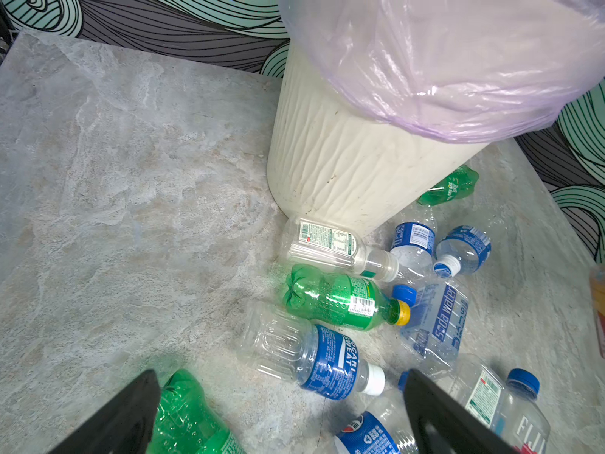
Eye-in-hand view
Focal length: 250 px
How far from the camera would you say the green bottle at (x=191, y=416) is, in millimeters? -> Depth: 207 millimeters.
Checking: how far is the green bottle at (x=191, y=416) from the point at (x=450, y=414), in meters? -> Just about 0.217 meters.
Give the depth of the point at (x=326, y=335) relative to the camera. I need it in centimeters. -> Depth: 27.2 centimeters.
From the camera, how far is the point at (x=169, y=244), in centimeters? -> Estimated at 31.5 centimeters.
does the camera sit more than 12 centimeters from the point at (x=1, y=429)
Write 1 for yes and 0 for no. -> 1
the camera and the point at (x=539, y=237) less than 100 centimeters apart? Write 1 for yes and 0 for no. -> 1
